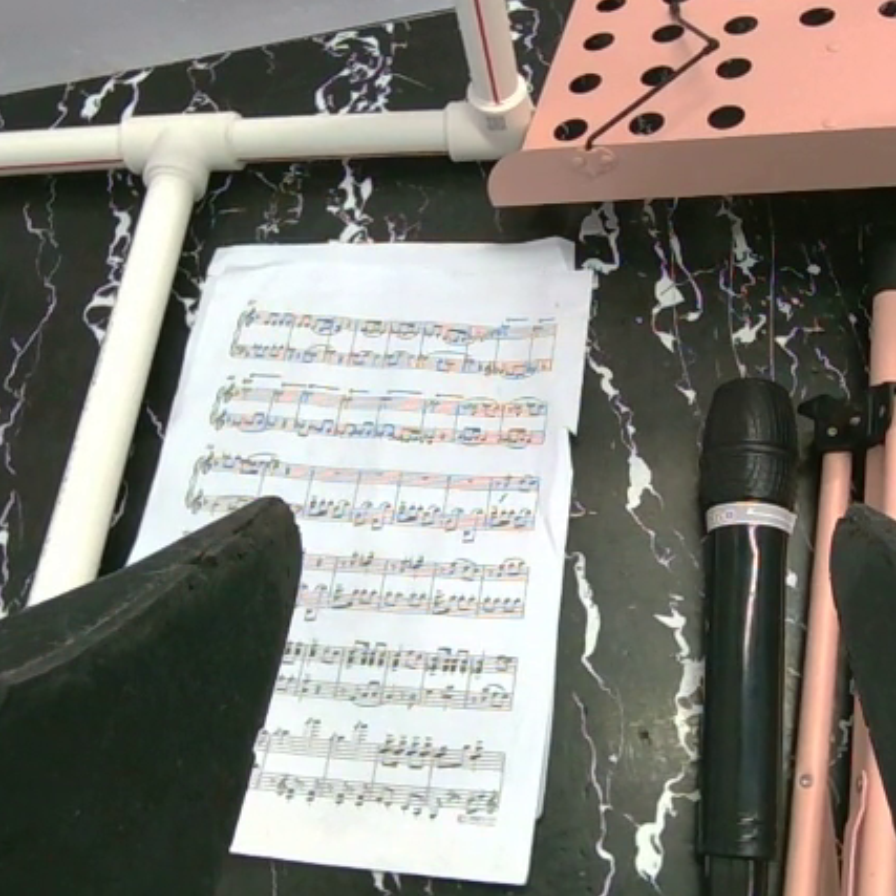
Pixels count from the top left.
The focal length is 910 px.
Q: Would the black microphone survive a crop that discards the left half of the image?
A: yes
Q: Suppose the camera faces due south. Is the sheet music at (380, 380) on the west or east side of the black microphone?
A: east
